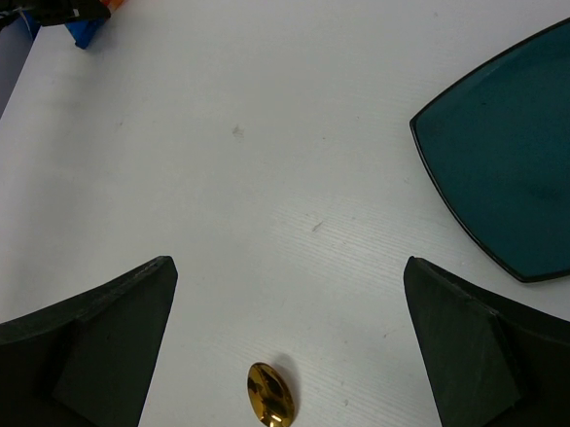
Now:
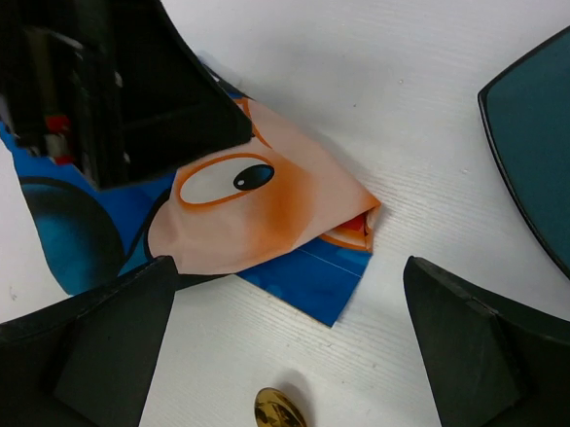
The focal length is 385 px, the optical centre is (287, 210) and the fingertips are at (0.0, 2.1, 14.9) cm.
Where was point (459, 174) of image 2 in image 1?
[402, 189]
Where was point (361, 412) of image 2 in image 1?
[338, 385]
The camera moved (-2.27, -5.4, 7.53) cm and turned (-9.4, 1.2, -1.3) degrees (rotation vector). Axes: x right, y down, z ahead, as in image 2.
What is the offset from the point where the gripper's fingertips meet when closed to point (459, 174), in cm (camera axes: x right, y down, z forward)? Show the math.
Same point in image 1: (402, 189)
Lens distortion: small
Without the rotation = (402, 189) rotated by (9.4, -1.2, 1.3) degrees = (397, 127)
Parallax in x = 397 - 459 = -62 px
Pixels from centre = 397 - 287 = 110 px
Depth = (focal length · move right - pixels from centre · move ahead) / parallax = (385 · (-2.27) - 110 · 7.53) / (-62) = (-873.95 - 828.3) / (-62) = -1702.25 / (-62) = 27.5 cm
Right of the camera ≈ 12.4 cm
Down from the camera ≈ -2.6 cm
Offset = (right, down, depth) - fingertips = (12.4, -2.6, 27.5) - (0.0, 2.1, 14.9) = (12.4, -4.7, 12.6) cm
Between the fingers? no
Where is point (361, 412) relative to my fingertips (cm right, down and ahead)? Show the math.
Same point in image 1: (338, 385)
Lens distortion: small
Without the rotation = (338, 385) rotated by (9.4, -1.2, 1.3) degrees = (324, 314)
Parallax in y = 314 - 412 = -98 px
Pixels from centre = 314 - 210 = 104 px
Depth = (focal length · move down - pixels from centre · move ahead) / parallax = (385 · (-5.4) - 104 · 7.53) / (-98) = (-2079 - 783.12) / (-98) = -2862.12 / (-98) = 29.2 cm
Right of the camera ≈ 5.7 cm
Down from the camera ≈ 15.5 cm
Offset = (right, down, depth) - fingertips = (5.7, 15.5, 29.2) - (0.0, 2.1, 14.9) = (5.7, 13.4, 14.3) cm
Between the fingers? no
